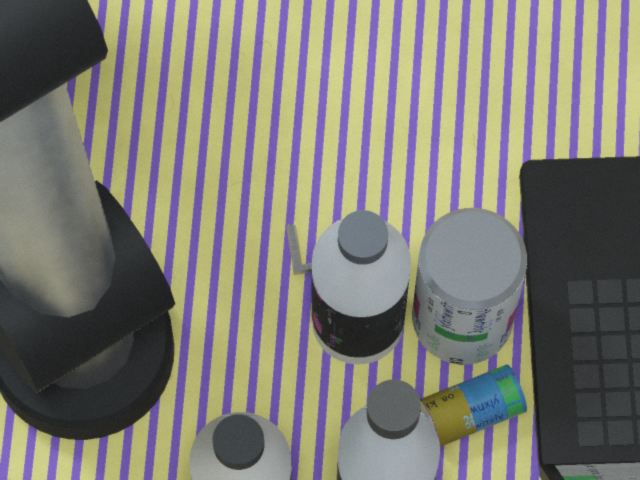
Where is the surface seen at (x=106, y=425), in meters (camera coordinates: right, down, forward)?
(-0.135, 0.117, 1.726)

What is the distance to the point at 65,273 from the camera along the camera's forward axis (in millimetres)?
1552

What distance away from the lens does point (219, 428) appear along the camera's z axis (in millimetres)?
1589

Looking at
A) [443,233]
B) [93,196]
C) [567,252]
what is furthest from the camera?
[567,252]

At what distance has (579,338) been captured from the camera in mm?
1763

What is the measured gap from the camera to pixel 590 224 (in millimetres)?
1790

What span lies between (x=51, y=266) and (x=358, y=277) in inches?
8.03

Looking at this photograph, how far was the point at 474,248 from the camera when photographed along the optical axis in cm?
166.7

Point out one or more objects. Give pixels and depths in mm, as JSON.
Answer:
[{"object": "bottle", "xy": [359, 288], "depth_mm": 1650}, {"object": "battery", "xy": [474, 404], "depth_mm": 1727}]

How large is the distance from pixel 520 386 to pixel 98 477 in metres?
0.28

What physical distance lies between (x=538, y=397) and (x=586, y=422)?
0.03m

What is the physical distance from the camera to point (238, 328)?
1.78m

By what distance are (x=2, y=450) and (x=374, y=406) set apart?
33.0 cm

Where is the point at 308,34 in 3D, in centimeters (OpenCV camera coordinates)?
(-0.8, -13.9, 184.8)

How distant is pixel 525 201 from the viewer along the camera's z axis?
1.79 metres

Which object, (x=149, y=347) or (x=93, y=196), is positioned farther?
(x=149, y=347)

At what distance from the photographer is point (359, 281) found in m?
1.65

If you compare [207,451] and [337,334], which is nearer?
[207,451]
